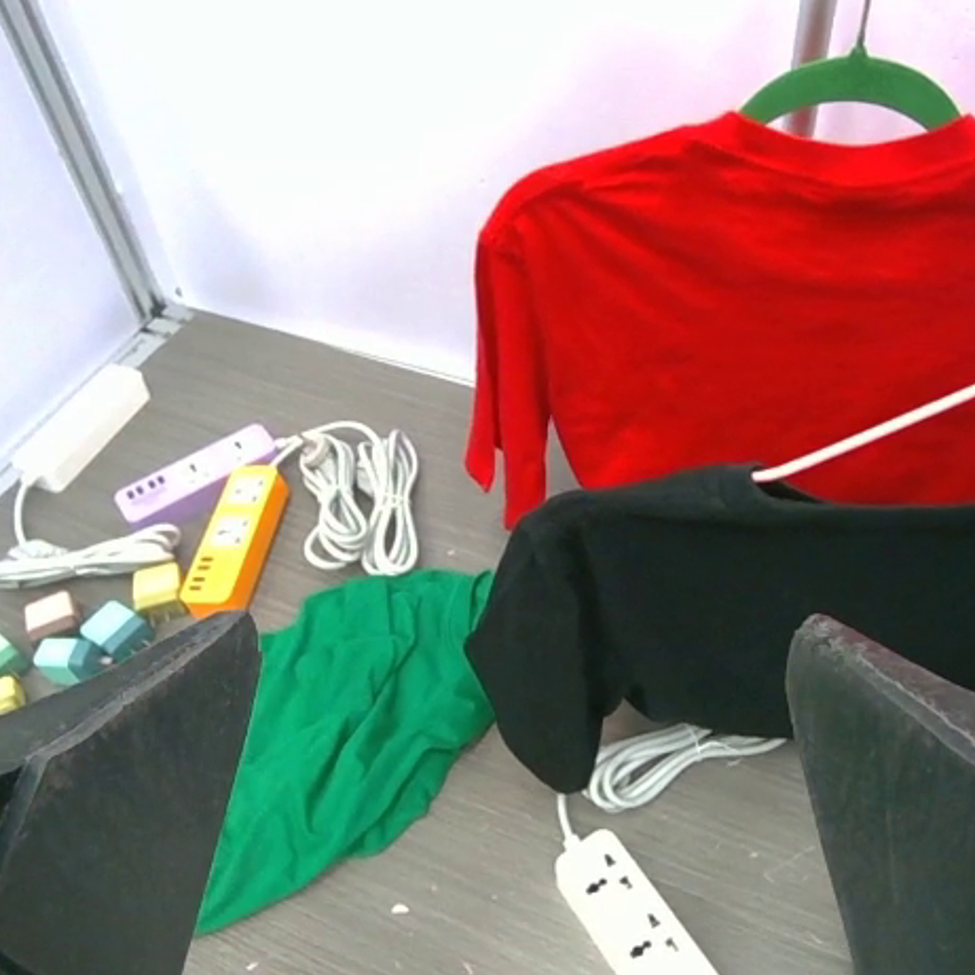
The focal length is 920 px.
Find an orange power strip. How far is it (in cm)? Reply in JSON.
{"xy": [244, 523], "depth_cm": 84.2}
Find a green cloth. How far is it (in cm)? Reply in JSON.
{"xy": [369, 707], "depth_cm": 71.5}
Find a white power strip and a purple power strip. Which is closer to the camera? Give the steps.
White power strip: at (667, 973), depth ≈ 58.6 cm
Purple power strip: at (168, 495), depth ≈ 87.5 cm
Compare the depths: 58.6 < 87.5
Closer: white power strip
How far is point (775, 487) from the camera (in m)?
0.385
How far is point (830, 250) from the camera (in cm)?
52.6
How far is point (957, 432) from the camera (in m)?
0.599
